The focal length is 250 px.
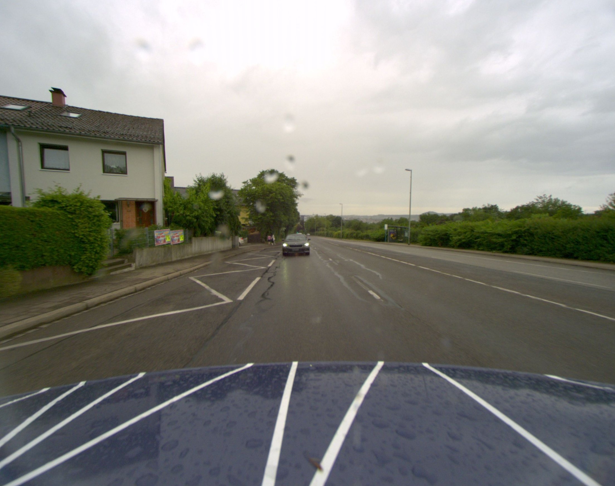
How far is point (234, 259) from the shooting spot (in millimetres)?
16033

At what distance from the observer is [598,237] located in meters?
14.4

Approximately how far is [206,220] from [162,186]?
3.94 m

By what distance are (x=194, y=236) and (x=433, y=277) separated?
44.1ft

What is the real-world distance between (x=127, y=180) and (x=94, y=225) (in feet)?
24.7

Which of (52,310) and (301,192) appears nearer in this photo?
(52,310)

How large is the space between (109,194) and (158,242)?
479cm

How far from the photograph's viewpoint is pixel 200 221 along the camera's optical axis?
1631cm

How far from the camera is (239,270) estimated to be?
1129 centimetres

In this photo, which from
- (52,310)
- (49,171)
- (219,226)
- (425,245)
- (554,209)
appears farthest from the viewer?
(554,209)

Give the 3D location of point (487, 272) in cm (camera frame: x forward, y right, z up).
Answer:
(1065, 719, -115)

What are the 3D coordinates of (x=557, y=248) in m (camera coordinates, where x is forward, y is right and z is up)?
(16.71, 15.51, -0.29)

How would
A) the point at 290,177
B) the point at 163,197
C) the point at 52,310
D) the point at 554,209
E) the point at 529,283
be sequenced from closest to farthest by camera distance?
the point at 52,310, the point at 529,283, the point at 163,197, the point at 290,177, the point at 554,209

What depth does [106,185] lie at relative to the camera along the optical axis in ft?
43.3

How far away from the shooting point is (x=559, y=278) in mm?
9609

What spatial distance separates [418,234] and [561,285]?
3016 centimetres

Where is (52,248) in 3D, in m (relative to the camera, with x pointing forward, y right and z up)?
(6.44, -6.83, -0.14)

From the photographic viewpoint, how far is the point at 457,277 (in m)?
9.13

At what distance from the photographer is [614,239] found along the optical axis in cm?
1367

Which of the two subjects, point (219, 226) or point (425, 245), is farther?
point (425, 245)

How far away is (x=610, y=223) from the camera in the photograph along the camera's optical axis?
14.0 m

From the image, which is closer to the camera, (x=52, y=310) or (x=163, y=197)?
(x=52, y=310)

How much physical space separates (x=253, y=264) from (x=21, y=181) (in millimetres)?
11888
